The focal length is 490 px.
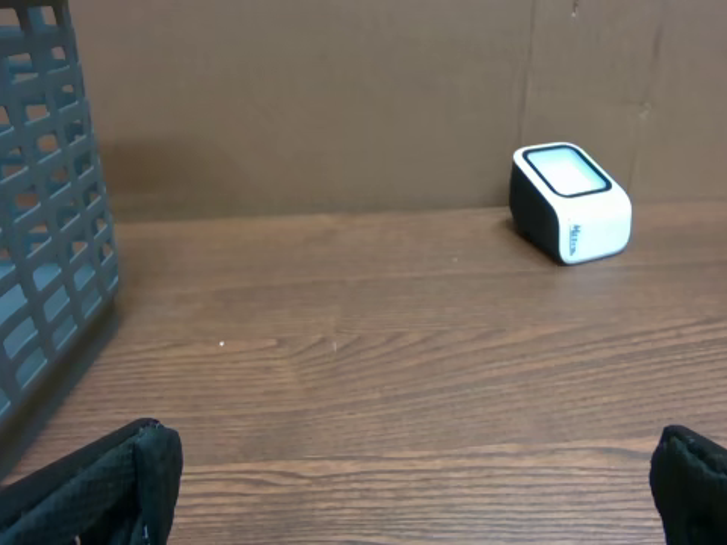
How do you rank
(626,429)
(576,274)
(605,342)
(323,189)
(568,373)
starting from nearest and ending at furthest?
(626,429)
(568,373)
(605,342)
(576,274)
(323,189)

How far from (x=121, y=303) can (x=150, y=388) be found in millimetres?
137

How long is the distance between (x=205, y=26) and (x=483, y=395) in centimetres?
48.0

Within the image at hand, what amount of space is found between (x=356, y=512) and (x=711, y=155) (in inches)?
23.44

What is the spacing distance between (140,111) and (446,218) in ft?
1.241

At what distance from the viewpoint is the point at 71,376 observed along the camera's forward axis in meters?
0.379

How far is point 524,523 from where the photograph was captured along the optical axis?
0.251m

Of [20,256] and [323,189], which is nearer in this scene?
[20,256]

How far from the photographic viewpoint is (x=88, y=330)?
1.354ft

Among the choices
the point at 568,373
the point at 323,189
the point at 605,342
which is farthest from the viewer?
the point at 323,189

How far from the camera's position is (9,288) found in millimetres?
293

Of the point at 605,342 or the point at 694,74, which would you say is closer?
the point at 605,342

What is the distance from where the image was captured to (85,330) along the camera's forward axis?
37.5 centimetres

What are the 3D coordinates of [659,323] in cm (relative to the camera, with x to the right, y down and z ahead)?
(24.5, 4.2, 38.4)

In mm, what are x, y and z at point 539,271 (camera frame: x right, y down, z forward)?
(174, -1, 470)

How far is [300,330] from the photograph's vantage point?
416mm

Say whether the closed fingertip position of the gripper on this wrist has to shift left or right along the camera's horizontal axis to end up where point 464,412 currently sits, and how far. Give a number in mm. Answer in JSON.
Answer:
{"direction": "right", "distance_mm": 59}

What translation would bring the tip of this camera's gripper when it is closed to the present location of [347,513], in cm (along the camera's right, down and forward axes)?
(-1.6, 9.7, 17.2)

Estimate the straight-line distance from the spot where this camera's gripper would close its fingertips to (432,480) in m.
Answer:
0.205

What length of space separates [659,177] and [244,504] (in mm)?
591

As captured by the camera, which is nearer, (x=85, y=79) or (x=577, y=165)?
(x=577, y=165)

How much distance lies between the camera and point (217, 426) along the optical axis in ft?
1.085

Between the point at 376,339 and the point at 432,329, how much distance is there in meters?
0.047

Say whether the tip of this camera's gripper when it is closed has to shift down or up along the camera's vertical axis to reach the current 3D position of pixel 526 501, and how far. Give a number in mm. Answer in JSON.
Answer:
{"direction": "down", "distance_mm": 92}

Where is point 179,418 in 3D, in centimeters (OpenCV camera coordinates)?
(-12.2, 9.8, 34.1)

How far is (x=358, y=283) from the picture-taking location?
0.475 m

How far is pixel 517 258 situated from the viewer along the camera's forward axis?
0.494 m
